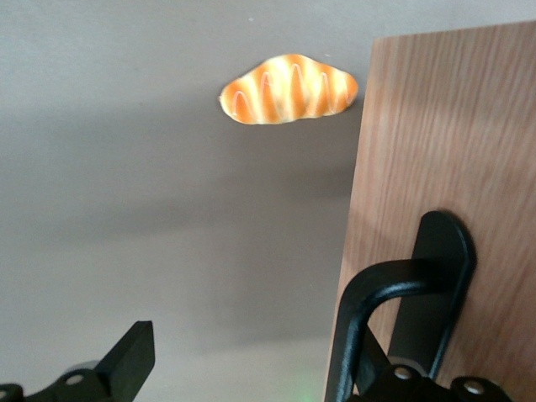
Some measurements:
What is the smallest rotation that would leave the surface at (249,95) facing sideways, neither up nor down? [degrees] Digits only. 72
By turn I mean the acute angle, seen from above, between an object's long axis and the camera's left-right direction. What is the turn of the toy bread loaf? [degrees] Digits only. 7
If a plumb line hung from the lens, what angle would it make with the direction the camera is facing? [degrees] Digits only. 24
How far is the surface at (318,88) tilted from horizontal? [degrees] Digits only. 11
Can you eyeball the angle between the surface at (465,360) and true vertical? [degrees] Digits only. 11
